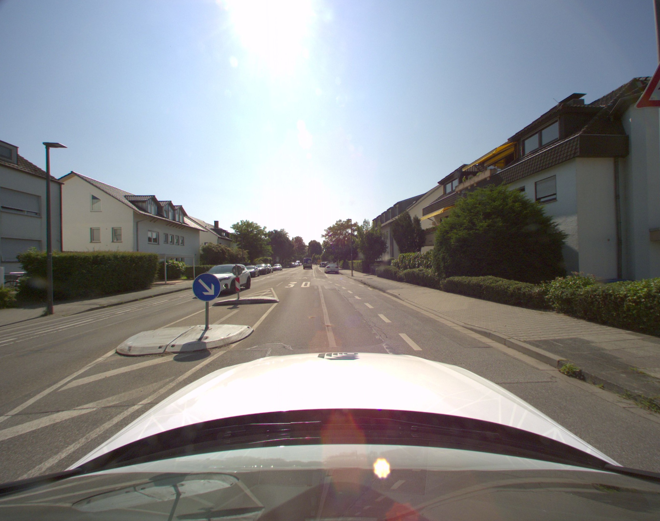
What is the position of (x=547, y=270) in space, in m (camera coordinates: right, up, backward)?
(8.17, -0.44, -9.48)

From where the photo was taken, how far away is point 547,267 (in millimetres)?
9386

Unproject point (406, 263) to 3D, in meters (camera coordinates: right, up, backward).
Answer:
(5.14, -0.33, -17.59)

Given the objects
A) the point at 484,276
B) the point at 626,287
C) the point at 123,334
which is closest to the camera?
the point at 626,287

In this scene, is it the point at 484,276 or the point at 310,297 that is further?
the point at 310,297

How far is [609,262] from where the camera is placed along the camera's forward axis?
10731mm

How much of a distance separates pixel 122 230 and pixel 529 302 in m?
32.0

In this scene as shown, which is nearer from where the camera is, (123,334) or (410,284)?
(123,334)

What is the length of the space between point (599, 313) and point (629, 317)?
1.60 feet

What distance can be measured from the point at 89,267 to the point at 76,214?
17873 millimetres

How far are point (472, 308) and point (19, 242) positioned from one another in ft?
81.8

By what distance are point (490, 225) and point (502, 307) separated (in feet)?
13.2

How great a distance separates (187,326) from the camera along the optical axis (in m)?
6.57

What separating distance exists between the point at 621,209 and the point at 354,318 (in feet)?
43.0

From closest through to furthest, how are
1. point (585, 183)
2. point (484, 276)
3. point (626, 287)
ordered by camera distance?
point (626, 287), point (484, 276), point (585, 183)

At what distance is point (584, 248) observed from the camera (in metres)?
10.6

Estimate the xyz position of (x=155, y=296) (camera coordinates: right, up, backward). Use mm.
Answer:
(-10146, -2117, -14019)

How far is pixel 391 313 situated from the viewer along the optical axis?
24.1ft

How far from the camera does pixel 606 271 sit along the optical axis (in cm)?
1070

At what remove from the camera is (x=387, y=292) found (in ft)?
40.4

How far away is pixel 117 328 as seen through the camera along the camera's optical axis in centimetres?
676

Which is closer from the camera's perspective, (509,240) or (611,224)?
(509,240)

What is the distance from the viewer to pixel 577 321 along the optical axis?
5474 millimetres
